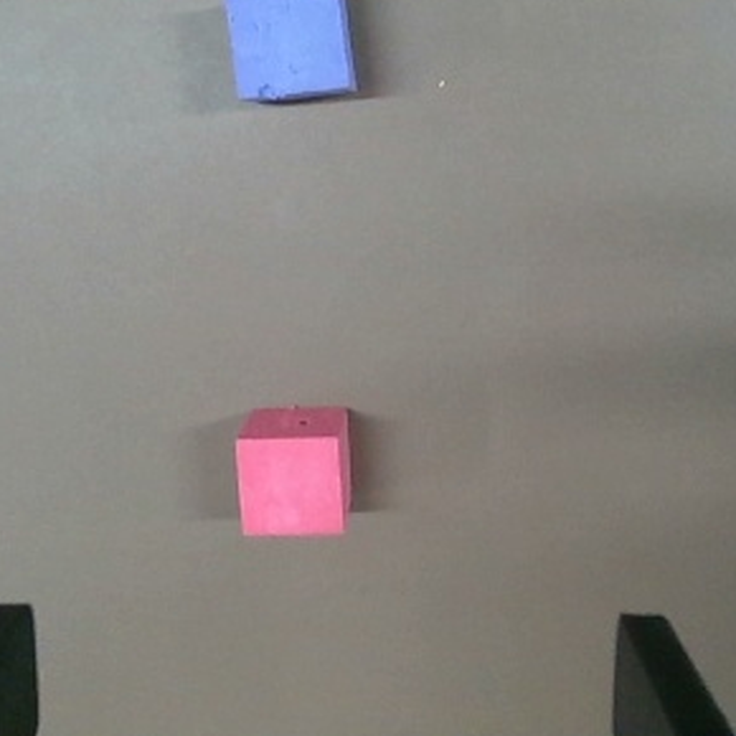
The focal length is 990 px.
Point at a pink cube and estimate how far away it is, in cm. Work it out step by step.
Location: (293, 463)
Edges: (293, 407), (293, 534)
Span in pixels = 534 - 407 = 127 px
Physical span: about 7.7 cm
Depth = focal length * physical span / span in pixels = 990 * 7.7 / 127 = 60.0 cm
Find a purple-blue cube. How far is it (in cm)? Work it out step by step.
Location: (288, 26)
Edges: (234, 48), (347, 32)
Span in pixels = sqrt((347 - 234)^2 + (48 - 32)^2) = 114 px
Physical span: about 6.1 cm
Depth = focal length * physical span / span in pixels = 990 * 6.1 / 114 = 53.0 cm
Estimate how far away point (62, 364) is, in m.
0.62
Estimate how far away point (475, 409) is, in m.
0.62
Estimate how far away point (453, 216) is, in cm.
59.7
